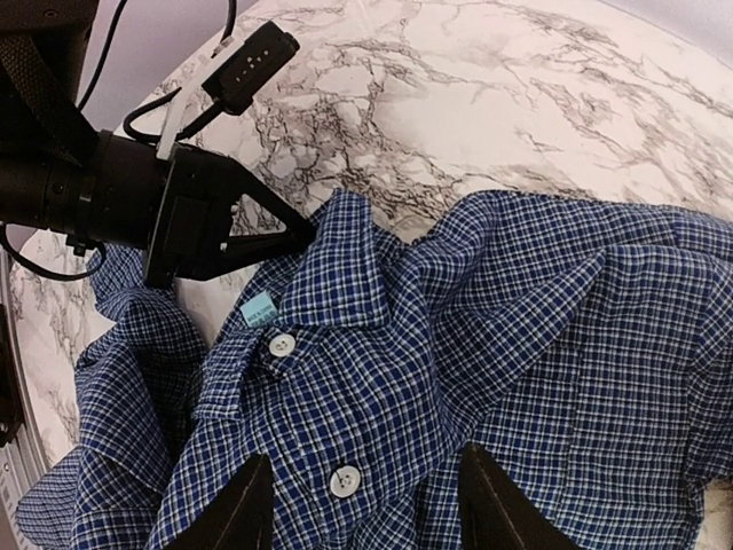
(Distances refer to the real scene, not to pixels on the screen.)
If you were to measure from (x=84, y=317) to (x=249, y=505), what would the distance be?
33.9 cm

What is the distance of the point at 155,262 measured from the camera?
0.162 meters

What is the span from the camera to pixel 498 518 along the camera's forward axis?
62 millimetres

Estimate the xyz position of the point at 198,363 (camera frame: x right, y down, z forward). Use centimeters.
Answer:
(-10.8, 6.2, 25.0)

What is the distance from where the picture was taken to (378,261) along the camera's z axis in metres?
0.186

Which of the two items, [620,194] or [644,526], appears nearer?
[644,526]

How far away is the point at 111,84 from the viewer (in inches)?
17.23

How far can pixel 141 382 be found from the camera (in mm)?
184

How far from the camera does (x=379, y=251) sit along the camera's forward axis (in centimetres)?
19.5

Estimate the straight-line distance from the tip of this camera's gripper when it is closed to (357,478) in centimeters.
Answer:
4.7

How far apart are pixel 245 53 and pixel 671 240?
0.254m

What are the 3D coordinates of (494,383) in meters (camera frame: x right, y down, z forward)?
(0.066, 0.053, 0.177)

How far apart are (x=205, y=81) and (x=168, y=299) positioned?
163 millimetres

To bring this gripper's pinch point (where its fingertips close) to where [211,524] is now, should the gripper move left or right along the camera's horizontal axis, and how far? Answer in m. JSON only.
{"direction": "left", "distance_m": 0.029}

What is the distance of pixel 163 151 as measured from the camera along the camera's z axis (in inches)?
6.81

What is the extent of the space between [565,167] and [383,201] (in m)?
0.125

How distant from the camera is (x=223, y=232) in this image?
191 millimetres

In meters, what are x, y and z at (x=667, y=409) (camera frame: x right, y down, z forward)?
(0.164, 0.072, 0.155)

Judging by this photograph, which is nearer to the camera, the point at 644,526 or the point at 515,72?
the point at 644,526

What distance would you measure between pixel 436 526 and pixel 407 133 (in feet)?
0.832

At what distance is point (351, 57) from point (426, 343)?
28.7 centimetres

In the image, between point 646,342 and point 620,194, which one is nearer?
point 646,342

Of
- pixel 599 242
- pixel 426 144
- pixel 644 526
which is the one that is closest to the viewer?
pixel 644 526

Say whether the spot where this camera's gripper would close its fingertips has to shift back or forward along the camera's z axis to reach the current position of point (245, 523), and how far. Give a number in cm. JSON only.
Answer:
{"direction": "back", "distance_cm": 2.3}

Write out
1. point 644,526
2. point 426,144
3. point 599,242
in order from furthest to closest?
point 426,144 → point 599,242 → point 644,526

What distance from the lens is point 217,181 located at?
0.555 ft

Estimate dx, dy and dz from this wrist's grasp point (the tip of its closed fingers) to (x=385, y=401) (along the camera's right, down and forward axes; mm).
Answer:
(9, -3, 50)
